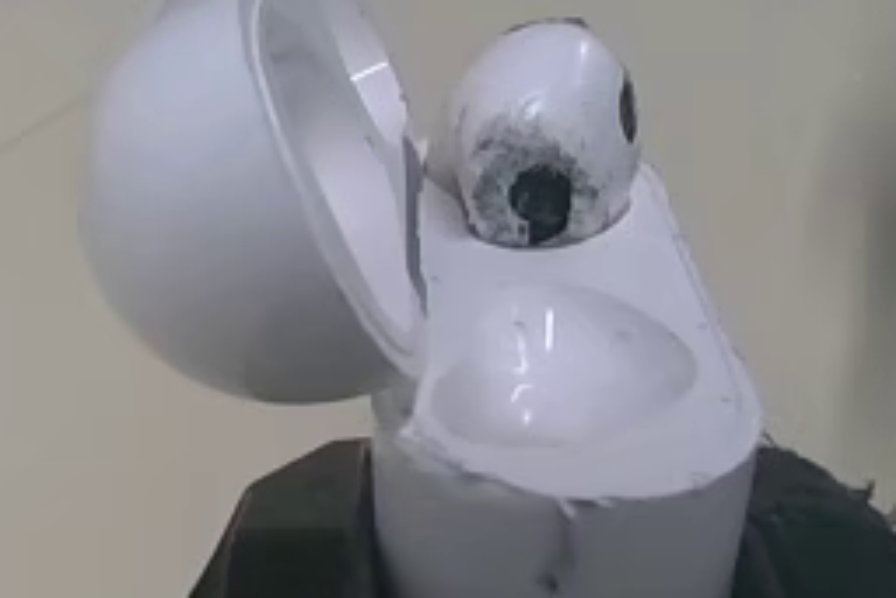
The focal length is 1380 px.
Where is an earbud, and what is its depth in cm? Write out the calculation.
Pixel: (540, 131)
Edges: (442, 134), (635, 134)
Size in pixels = 635 - 442 = 193 px
Real size ≈ 1.1 cm
Depth = focal length · real size / size in pixels = 1380 · 1.1 / 193 = 7.9 cm
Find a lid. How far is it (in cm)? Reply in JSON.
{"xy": [253, 166], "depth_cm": 6.8}
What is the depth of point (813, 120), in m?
0.368
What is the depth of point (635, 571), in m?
0.068
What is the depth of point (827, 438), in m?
0.259
